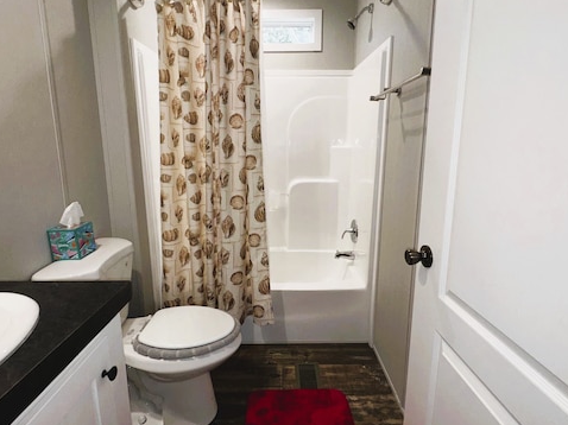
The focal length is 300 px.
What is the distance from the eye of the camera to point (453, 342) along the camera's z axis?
804 millimetres

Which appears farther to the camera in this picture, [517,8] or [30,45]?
[30,45]

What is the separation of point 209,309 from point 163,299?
0.39m

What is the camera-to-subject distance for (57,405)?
60 centimetres

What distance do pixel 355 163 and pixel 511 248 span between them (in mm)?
1763

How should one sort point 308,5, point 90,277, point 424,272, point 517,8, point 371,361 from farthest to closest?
point 308,5 > point 371,361 > point 90,277 > point 424,272 > point 517,8

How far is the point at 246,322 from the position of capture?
6.54 feet

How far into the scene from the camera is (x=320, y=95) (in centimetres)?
240

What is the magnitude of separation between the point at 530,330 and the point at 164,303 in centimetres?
169

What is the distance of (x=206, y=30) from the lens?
147cm

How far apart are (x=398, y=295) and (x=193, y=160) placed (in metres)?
1.30

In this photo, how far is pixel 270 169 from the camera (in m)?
2.53

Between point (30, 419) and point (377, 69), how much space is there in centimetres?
196

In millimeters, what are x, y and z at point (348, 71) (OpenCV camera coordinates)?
(522, -1145, 2332)

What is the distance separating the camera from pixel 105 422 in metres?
0.79

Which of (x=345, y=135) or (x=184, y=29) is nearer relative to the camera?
(x=184, y=29)

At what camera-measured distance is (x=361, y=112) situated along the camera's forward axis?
210cm

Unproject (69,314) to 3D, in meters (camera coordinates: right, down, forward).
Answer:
(-0.50, 0.23, 0.70)

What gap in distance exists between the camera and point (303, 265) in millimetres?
2612

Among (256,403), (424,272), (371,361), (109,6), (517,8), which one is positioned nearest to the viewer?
(517,8)

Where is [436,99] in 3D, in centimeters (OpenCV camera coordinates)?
(43, -33, 83)

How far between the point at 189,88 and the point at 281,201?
4.15ft

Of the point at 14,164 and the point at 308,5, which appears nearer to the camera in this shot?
the point at 14,164
